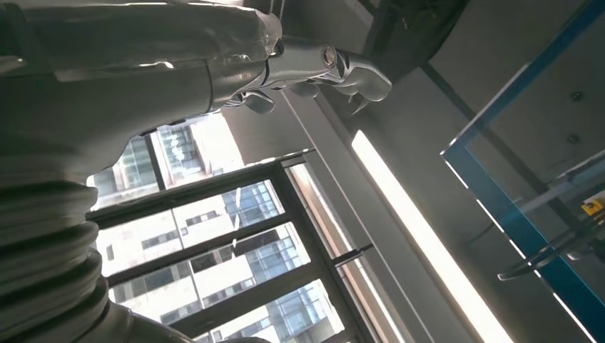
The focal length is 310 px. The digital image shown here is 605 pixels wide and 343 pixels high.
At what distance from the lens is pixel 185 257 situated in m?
3.026

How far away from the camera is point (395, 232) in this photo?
109.98 inches

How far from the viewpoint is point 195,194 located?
329.8 cm
